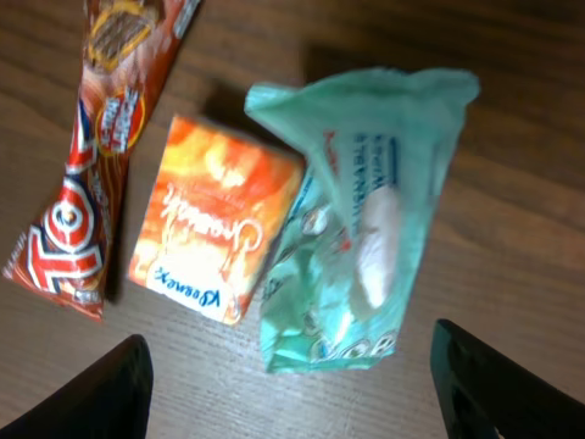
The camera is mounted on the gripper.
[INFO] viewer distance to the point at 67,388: 67 mm.
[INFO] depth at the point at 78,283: 173 mm.
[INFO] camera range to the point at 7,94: 182 mm.
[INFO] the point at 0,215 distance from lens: 198 mm.
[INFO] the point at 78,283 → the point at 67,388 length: 120 mm.
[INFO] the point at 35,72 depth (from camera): 178 mm.
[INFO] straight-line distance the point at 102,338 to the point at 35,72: 136 mm.
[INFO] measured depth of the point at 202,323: 196 mm.
